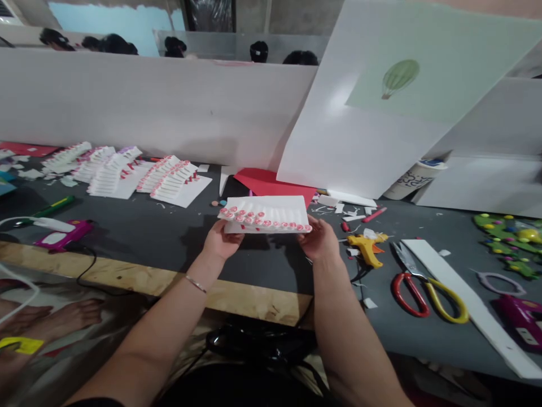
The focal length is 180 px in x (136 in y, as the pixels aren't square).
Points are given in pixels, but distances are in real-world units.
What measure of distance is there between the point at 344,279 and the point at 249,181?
462mm

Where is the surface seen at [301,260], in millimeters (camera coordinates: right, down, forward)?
(71, 181, 436)

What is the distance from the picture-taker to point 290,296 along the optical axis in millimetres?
366

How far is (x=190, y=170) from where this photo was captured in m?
0.562

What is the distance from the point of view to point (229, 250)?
379 mm

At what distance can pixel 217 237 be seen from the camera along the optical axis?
1.197 feet

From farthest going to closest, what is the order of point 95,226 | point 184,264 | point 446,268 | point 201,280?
point 446,268
point 95,226
point 184,264
point 201,280

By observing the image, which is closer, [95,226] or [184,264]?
[184,264]

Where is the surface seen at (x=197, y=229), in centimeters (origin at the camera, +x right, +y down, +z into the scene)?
(-20.4, 9.5, 46.7)

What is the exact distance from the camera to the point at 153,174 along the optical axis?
1.892ft

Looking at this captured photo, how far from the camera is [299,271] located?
1.351 feet

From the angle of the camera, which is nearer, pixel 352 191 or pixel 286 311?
pixel 286 311

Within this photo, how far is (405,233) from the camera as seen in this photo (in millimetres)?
562

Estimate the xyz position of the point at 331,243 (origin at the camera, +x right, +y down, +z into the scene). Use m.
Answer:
(0.124, 0.110, 0.388)

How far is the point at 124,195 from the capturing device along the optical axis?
51.6 cm

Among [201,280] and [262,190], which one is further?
[262,190]

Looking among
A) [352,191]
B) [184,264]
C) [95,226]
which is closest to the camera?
[184,264]

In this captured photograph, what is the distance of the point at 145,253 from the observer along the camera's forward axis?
1.267 ft

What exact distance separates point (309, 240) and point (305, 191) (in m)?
0.266

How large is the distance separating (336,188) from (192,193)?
0.492 meters

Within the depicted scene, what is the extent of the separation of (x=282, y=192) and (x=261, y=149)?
0.226 meters

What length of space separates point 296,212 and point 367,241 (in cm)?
22.8

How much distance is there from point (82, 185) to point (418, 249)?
1.061 meters
